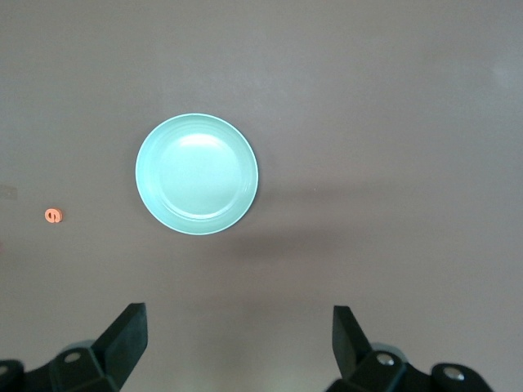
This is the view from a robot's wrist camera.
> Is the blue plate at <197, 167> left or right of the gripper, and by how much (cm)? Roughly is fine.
left: 10 centimetres
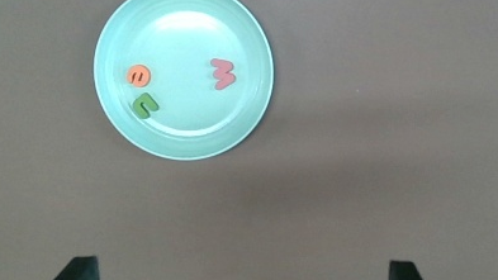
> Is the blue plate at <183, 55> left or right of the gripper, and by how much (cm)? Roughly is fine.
left: 10 centimetres
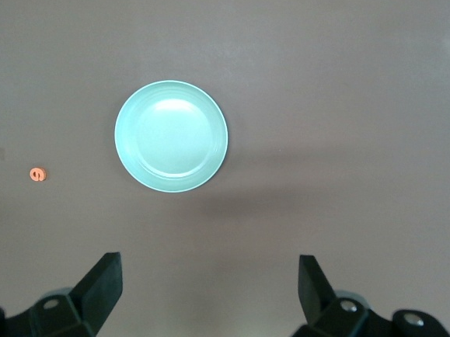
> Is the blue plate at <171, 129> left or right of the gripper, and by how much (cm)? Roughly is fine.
left: 10 centimetres
